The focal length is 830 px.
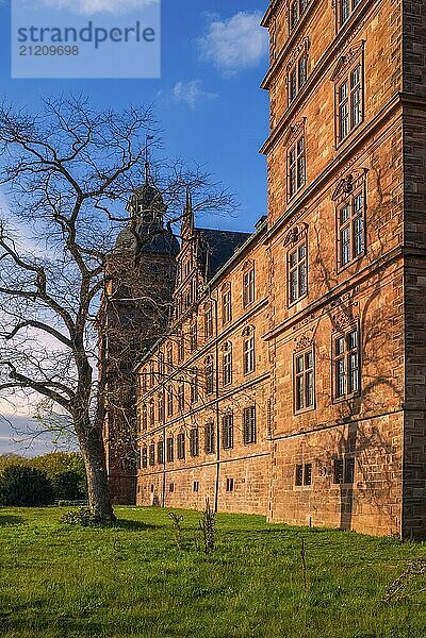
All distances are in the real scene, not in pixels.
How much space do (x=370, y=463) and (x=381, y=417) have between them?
3.99 feet

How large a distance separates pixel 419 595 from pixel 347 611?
131 cm

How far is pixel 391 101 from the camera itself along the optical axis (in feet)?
63.0

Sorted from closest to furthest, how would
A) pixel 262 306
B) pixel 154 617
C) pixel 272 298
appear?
pixel 154 617 → pixel 272 298 → pixel 262 306

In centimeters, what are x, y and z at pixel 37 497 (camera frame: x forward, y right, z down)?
(4747, -997, 1016)

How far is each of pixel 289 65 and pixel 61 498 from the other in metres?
41.4

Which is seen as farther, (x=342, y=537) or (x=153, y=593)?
(x=342, y=537)

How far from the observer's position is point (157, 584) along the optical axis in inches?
484

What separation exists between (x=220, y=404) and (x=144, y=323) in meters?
17.3

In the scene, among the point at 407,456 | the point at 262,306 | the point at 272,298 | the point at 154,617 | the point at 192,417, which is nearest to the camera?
the point at 154,617

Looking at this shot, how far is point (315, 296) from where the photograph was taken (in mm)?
24203

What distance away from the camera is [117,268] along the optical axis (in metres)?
23.6

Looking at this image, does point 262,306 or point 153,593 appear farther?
point 262,306

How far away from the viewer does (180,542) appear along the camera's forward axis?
52.5 ft

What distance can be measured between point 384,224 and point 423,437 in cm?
505

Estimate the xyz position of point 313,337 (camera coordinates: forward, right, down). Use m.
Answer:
(24.33, 2.94, 0.54)

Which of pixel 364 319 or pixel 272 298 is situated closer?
pixel 364 319

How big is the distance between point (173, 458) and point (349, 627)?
43087 millimetres

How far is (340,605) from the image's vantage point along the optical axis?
10891 millimetres

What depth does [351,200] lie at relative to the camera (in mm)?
21703

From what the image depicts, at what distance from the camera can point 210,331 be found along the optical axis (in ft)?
144

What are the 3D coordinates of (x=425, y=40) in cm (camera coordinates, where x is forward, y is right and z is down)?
(1933, 493, -646)

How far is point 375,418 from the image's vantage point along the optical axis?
1955 centimetres
